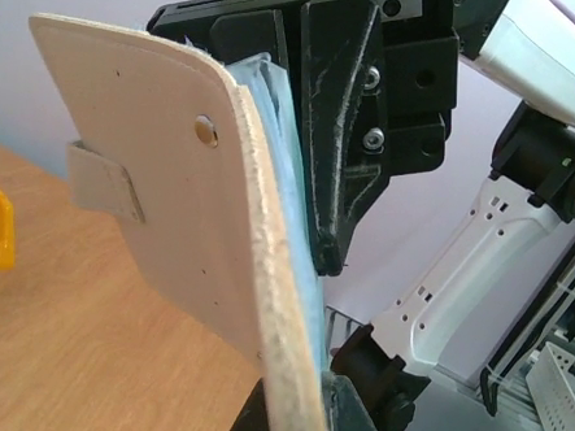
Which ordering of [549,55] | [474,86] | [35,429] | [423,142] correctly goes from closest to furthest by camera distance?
[423,142]
[549,55]
[35,429]
[474,86]

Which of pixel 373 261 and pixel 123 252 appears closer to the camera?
pixel 123 252

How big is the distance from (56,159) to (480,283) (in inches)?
27.49

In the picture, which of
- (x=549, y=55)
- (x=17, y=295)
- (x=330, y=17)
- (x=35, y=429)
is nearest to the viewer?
(x=330, y=17)

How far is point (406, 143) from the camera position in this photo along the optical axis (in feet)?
0.600

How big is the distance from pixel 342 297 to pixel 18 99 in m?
0.612

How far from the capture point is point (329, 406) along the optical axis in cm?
7.8

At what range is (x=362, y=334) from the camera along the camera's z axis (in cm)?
49.9

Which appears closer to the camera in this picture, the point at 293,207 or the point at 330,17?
the point at 293,207

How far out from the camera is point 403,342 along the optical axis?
465 millimetres

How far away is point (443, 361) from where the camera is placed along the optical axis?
832mm

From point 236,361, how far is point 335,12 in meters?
0.531

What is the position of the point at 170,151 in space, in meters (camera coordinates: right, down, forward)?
(-0.030, -0.016, 0.132)

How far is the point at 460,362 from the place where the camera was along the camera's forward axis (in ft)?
2.711

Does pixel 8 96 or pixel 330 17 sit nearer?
pixel 330 17

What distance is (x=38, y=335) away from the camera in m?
0.504

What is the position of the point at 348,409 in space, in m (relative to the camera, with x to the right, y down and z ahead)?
(0.009, 0.030, 0.077)

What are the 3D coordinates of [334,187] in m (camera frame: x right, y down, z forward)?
(0.011, -0.006, 0.119)

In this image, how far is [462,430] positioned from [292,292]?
0.723 metres

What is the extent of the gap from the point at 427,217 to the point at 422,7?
24.84 inches

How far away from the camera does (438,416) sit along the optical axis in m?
0.702

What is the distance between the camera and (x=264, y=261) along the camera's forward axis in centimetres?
8.8
